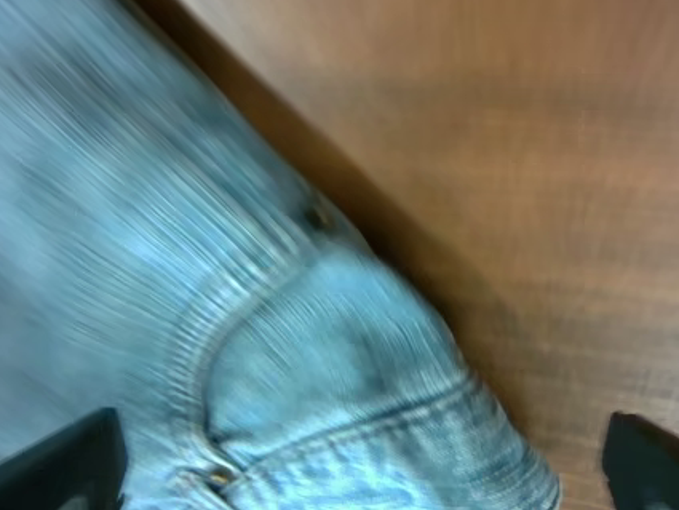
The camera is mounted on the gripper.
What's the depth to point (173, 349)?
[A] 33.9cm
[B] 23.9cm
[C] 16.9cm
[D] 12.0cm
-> C
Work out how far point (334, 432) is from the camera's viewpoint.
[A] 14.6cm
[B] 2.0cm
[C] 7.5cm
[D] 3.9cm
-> A
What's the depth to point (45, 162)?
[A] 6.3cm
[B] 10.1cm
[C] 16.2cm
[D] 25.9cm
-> C
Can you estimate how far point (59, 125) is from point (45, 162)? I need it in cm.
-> 1.4cm
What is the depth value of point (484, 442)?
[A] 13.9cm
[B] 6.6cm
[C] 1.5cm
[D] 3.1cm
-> A
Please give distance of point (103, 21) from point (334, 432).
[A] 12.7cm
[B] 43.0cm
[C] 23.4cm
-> A
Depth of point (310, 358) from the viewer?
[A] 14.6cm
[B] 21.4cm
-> A
